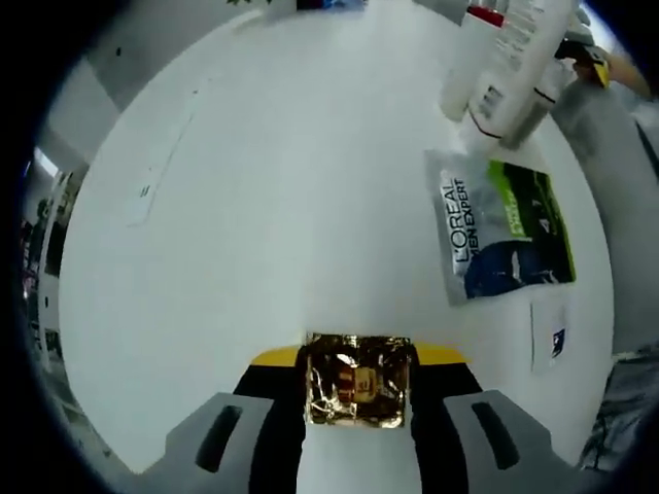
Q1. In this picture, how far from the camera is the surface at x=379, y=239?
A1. about 14.1 centimetres

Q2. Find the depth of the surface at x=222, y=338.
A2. about 12.5 centimetres

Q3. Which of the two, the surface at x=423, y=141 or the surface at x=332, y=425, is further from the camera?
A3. the surface at x=423, y=141

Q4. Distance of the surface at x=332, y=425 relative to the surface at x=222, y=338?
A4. about 9.4 centimetres

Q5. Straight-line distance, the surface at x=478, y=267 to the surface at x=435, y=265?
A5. about 3.3 centimetres

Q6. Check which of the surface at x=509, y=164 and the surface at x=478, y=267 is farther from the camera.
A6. the surface at x=509, y=164

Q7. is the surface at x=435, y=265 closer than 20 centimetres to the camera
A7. yep

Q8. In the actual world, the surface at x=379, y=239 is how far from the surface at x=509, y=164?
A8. about 15.4 centimetres

